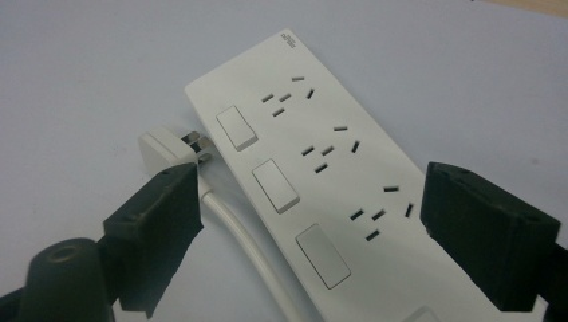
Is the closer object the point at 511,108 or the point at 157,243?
the point at 157,243

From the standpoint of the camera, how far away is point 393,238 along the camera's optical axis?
0.144 metres

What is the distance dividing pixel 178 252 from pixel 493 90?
0.724 feet

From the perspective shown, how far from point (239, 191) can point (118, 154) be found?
0.306ft

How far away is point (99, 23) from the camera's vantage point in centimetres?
25.9

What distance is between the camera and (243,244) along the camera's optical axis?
15.3cm

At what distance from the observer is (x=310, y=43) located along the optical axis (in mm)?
228

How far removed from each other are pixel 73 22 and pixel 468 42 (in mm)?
334

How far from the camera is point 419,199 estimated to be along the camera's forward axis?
0.151m

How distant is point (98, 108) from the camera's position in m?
0.223

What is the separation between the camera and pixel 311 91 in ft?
0.596

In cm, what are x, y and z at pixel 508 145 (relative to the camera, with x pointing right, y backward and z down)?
(14.2, -18.2, -0.9)

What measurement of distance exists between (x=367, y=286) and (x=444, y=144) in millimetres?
106

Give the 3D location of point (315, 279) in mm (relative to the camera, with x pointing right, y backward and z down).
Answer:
(15, -141, 58)

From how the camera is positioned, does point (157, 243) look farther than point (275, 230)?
No

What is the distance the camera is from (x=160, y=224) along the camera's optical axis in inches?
2.87

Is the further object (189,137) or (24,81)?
(24,81)
